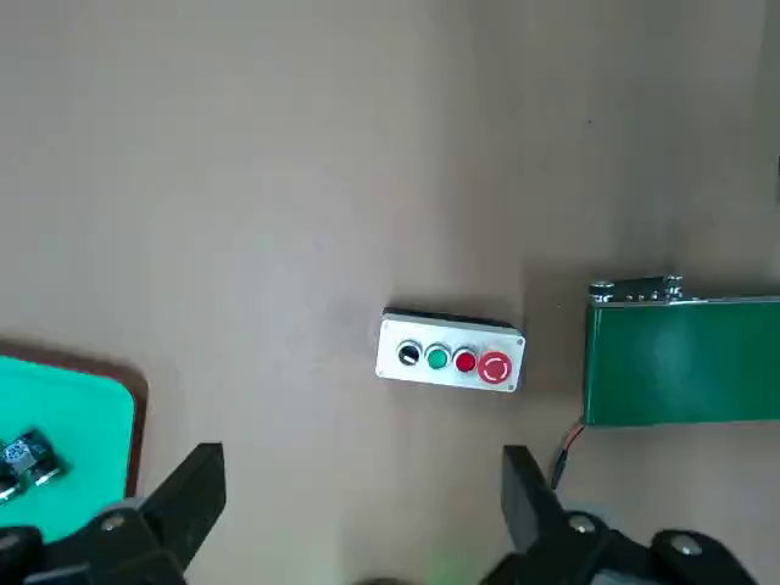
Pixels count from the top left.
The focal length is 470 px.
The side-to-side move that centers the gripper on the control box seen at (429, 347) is 0.05 m to the right.
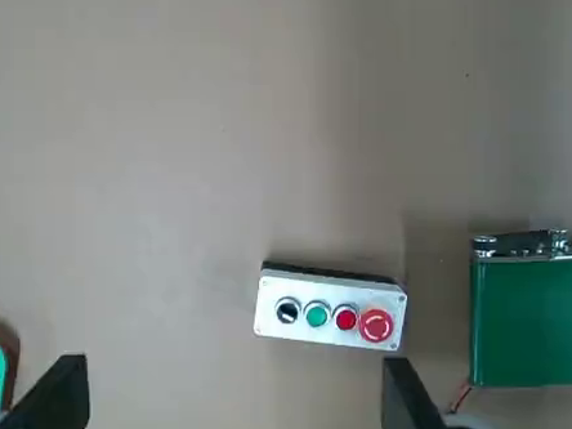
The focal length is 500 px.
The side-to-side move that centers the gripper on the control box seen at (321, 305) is 0.07 m to the right.
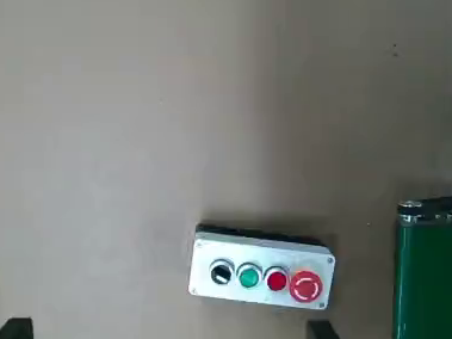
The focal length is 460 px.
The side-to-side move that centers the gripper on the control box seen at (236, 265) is 0.05 m to the right.
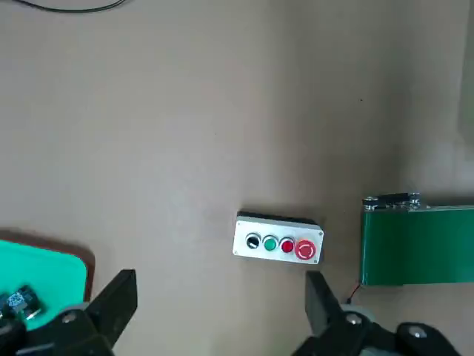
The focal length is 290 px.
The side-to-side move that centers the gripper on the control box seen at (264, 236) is 0.05 m to the right.
